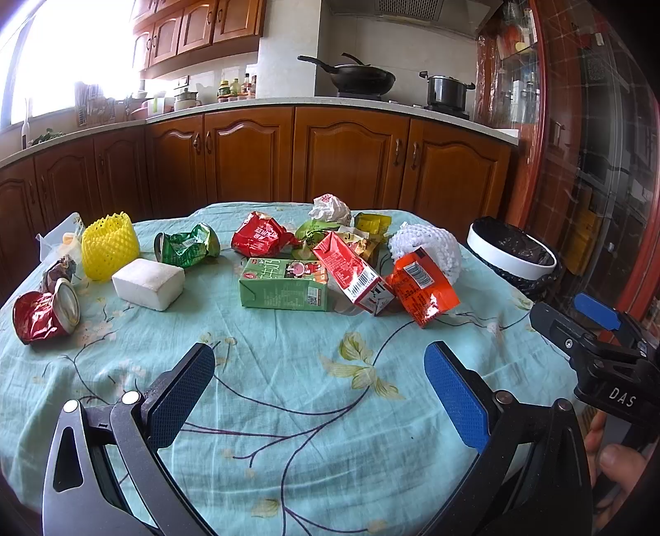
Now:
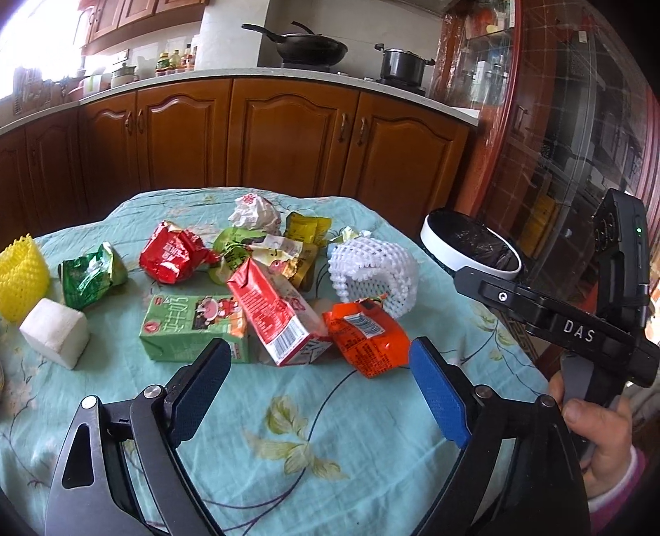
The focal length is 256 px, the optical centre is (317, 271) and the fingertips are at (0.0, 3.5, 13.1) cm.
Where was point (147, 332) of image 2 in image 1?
[247, 278]
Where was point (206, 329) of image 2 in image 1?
[295, 279]
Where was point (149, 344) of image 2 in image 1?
[246, 289]
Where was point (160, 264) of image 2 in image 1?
[252, 241]
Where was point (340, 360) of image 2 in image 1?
[400, 313]
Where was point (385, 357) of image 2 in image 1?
[435, 304]
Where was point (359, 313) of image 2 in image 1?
[414, 262]
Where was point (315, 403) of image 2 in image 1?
[379, 340]
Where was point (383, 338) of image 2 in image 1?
[433, 288]
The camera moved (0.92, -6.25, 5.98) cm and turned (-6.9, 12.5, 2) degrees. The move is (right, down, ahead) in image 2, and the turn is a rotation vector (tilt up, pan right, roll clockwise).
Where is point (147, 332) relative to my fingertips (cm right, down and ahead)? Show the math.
Same point in image 1: (247, 278)
Lens distortion: too large to triangulate
Estimated depth ≈ 15.5 cm
Right of the camera ≈ -12.6 cm
Down from the camera ≈ 4.5 cm
From the fingertips = (right, down, depth) − fingertips = (-12.6, 4.5, 15.5) − (0.0, 3.5, 13.1) = (-12.6, 1.0, 2.4) cm
Is that point where the fingertips would close? no
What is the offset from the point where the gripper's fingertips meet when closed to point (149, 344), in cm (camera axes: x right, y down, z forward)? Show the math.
Same point in image 1: (246, 289)
Lens distortion: too large to triangulate
Estimated depth ≈ 15.7 cm
Right of the camera ≈ -12.7 cm
Down from the camera ≈ 5.6 cm
From the fingertips = (right, down, depth) − fingertips = (-12.7, 5.6, 15.7) − (0.0, 3.5, 13.1) = (-12.7, 2.1, 2.6) cm
Is that point where the fingertips would close? no
